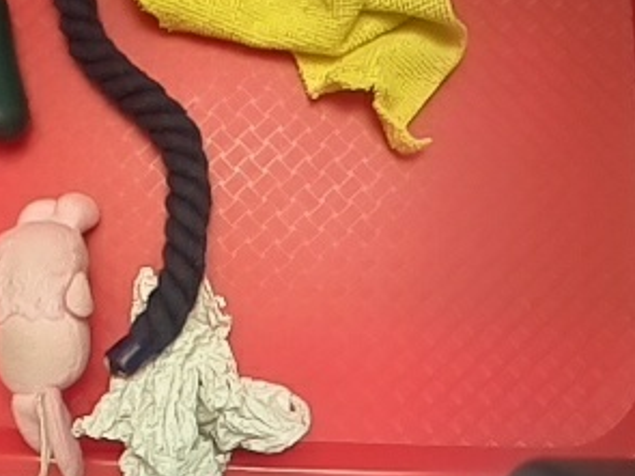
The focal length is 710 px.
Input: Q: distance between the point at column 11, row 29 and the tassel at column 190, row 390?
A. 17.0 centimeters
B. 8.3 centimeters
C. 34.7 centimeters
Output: A
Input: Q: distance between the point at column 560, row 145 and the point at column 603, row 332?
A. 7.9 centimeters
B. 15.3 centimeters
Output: A
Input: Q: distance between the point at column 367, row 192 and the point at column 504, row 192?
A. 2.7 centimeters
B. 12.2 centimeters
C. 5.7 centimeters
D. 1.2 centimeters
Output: C
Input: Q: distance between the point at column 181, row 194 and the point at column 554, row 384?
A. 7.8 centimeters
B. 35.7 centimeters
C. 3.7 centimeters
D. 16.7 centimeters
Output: D
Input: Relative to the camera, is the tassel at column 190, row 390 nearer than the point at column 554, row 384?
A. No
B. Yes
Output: B
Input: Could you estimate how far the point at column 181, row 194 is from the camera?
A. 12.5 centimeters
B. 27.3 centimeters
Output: B
